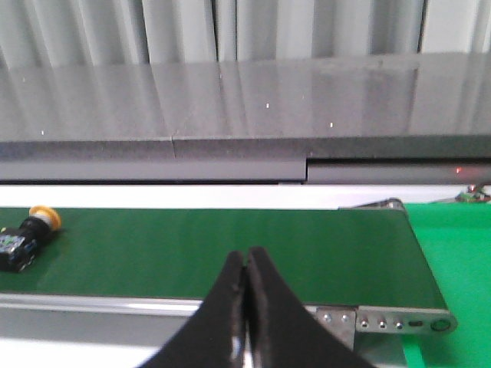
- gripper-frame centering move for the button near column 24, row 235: left: 240 millimetres, down: 135 millimetres
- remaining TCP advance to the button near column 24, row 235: 269 millimetres
